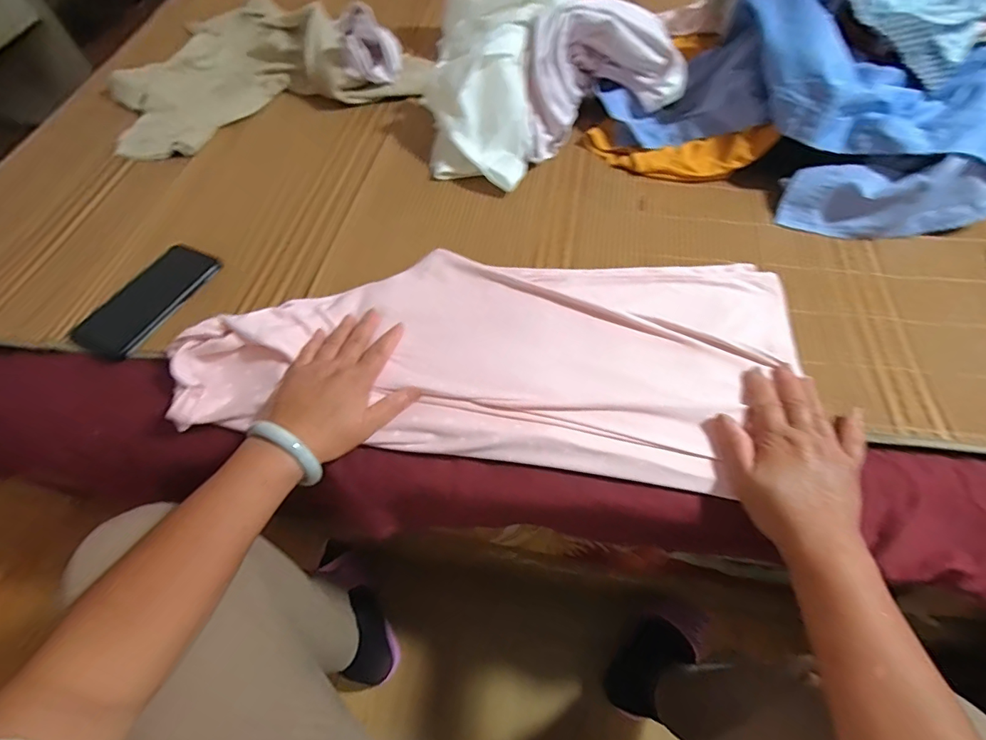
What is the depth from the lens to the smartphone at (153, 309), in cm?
55.4
